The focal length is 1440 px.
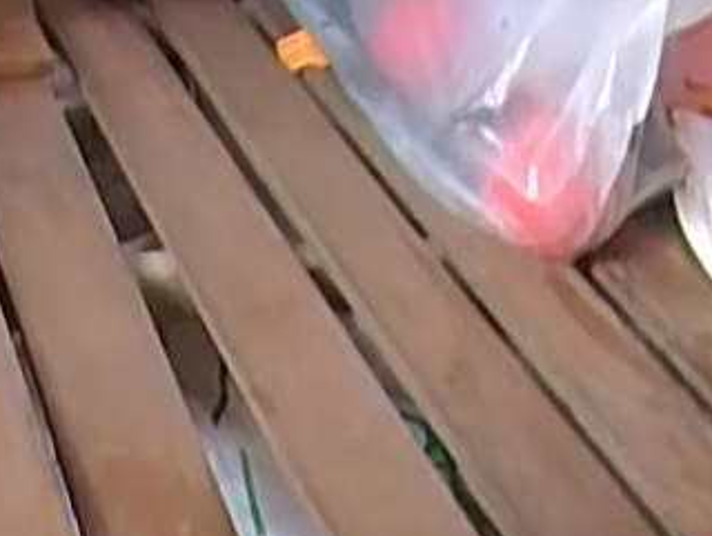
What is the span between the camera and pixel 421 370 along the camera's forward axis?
0.675 metres

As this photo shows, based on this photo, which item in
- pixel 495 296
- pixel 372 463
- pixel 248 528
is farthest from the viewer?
pixel 248 528

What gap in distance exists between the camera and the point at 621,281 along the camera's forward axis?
78.2cm

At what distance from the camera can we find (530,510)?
1.952 feet

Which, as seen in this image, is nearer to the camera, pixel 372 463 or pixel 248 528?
pixel 372 463

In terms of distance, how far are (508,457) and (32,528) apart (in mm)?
210

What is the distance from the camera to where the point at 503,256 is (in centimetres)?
77.5

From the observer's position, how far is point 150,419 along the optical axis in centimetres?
58.7

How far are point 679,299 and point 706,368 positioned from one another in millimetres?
60

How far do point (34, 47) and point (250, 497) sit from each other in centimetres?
28.6

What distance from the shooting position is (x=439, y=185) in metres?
0.805

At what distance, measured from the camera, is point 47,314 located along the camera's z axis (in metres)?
0.622

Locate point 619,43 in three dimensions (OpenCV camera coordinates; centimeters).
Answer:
(12.9, -11.1, 73.0)

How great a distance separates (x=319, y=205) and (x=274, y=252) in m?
0.096

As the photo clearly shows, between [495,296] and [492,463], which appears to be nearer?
[492,463]

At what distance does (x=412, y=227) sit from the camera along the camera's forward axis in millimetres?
792

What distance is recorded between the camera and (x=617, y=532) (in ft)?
1.952

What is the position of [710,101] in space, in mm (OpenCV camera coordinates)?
(225, -107, 954)

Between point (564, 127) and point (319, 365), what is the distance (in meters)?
0.199

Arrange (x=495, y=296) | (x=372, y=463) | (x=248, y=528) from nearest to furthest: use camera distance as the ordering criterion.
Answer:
(x=372, y=463), (x=495, y=296), (x=248, y=528)

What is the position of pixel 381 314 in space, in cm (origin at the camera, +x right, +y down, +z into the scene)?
(1.2, 2.3, 72.4)

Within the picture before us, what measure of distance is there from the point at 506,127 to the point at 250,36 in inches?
10.83
